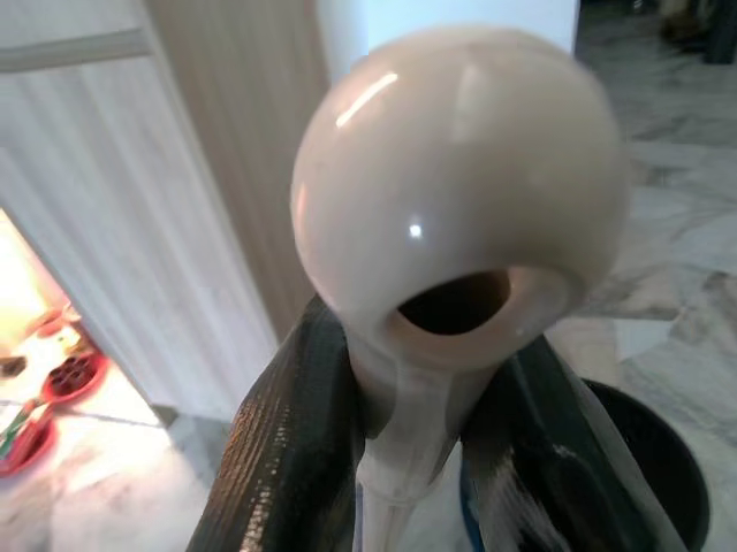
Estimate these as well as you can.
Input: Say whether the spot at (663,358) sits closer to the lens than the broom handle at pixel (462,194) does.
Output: No
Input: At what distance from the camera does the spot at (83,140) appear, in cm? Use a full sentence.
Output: Measured from the camera, the spot at (83,140) is 59.0 centimetres away.
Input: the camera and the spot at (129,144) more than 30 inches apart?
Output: No
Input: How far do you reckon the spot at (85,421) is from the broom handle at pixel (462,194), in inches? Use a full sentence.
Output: In the real scene, the spot at (85,421) and the broom handle at pixel (462,194) are separated by 50.0 inches, point to point.
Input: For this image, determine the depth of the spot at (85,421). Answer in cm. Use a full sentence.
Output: The distance from the camera to the spot at (85,421) is 106.5 centimetres.
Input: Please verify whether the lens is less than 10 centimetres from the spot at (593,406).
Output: Yes
